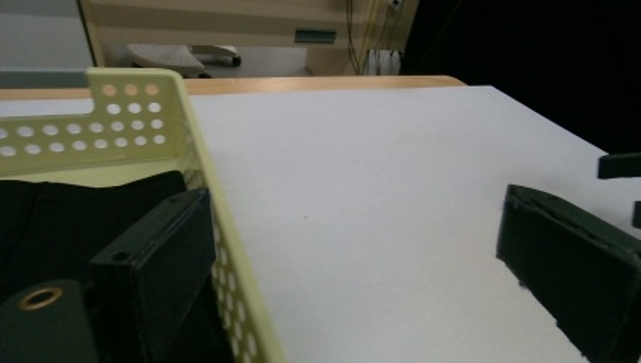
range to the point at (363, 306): 22.8 centimeters
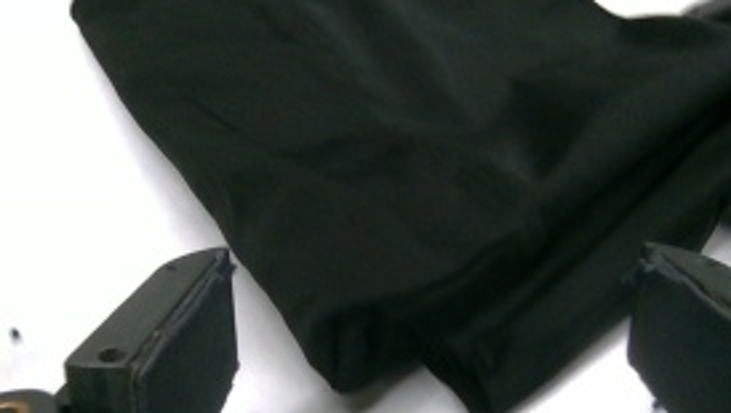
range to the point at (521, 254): 14.2 centimeters
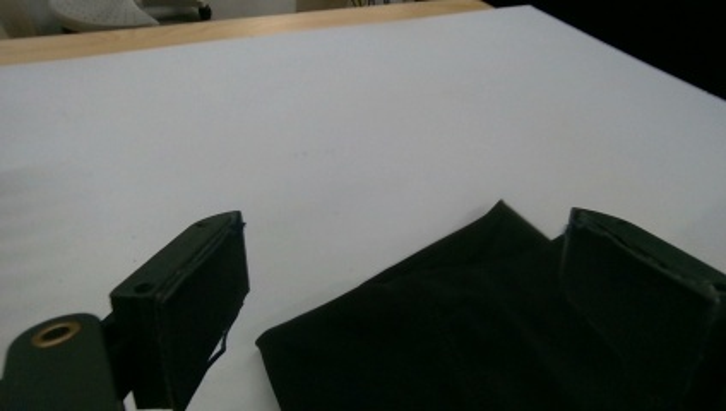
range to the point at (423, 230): 20.9 centimeters
